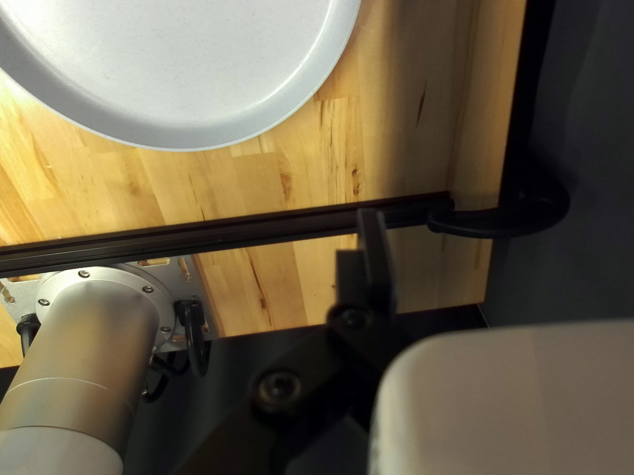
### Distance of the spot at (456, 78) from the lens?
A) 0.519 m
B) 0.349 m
B

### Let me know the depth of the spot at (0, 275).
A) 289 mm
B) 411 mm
B

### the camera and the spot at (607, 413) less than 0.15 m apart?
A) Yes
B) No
A

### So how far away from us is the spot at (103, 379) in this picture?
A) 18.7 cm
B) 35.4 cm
B

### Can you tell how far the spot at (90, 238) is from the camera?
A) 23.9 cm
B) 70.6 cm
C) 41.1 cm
C

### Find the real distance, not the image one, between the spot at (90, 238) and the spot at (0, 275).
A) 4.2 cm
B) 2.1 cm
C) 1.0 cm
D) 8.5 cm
D

